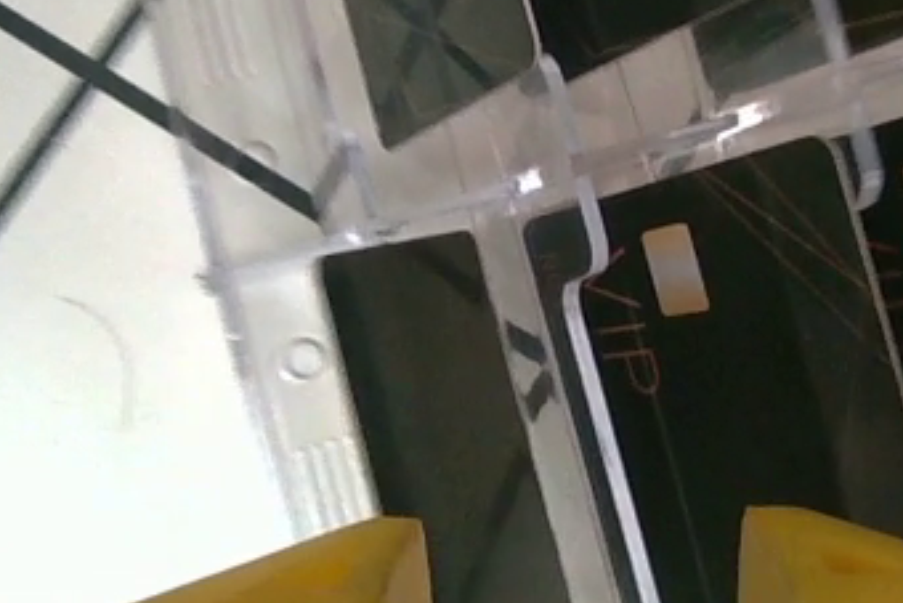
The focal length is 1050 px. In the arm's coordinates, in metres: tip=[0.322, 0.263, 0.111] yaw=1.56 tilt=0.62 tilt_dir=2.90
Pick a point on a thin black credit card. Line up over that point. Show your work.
Thin black credit card: pixel (752, 394)
Where the gripper would land: (491, 447)
Offset right in the image ≈ 0.026 m
Offset up in the image ≈ 0.013 m
Image right, in the arm's axes = (cos(yaw), sin(yaw)) = (cos(1.56), sin(1.56)) = (0.011, 1.000)
Image up, in the arm's axes = (-sin(yaw), cos(yaw)) = (-1.000, 0.011)
Move = offset right * image right + offset up * image up = 0.026 * (0.011, 1.000) + 0.013 * (-1.000, 0.011) = (-0.013, 0.026) m
New position = tip + move = (0.322, 0.263) + (-0.013, 0.026) = (0.309, 0.289) m
Distance to move = sqrt((-0.013)^2 + 0.026^2) = 0.029 m
Lined up to begin with (within 0.02 m)? 0.029 >= 0.02, so no
